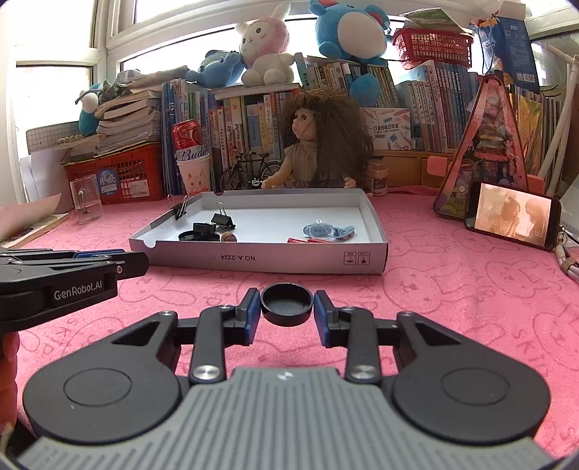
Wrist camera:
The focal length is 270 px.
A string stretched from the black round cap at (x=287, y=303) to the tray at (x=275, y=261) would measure 120 millimetres.
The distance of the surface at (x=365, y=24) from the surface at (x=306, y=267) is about 618 millimetres.
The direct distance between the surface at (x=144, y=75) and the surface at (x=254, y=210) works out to 512 millimetres.
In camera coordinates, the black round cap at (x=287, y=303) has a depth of 153 millimetres.
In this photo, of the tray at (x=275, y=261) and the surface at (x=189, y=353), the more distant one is the tray at (x=275, y=261).
